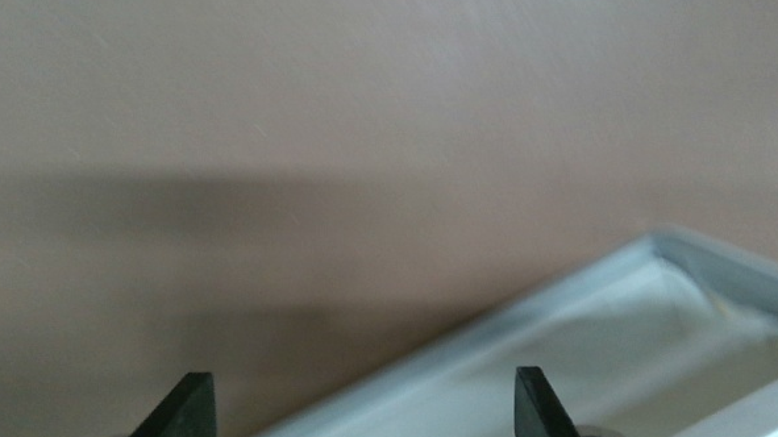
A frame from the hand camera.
How far off is the drawer @ column 607, row 354 from the hand's fingertips? I need it in millimetres. 141
